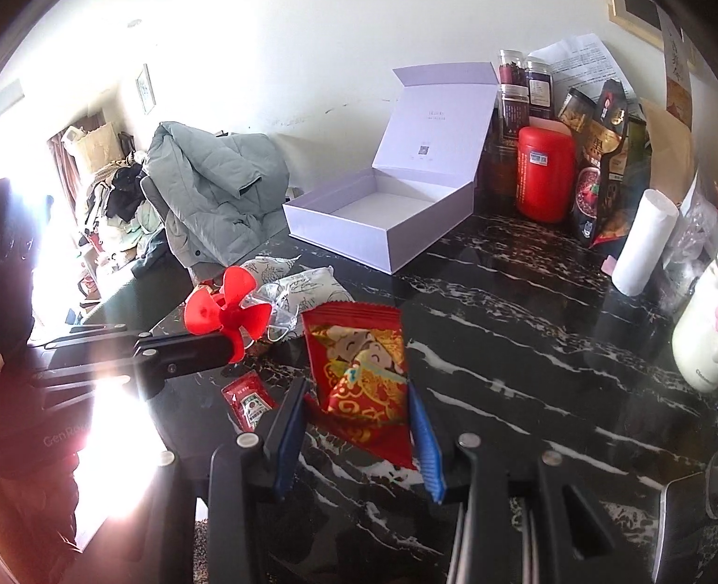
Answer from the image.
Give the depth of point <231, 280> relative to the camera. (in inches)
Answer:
It's about 5.7 in away.
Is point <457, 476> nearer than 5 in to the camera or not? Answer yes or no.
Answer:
Yes
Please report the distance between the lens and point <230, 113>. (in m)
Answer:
Somewhere near 1.006 m.
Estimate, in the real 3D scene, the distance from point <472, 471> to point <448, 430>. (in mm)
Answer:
Estimated: 19 mm.
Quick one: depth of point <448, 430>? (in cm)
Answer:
The depth is 8.1 cm.
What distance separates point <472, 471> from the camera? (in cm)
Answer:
It's about 6.3 cm away.
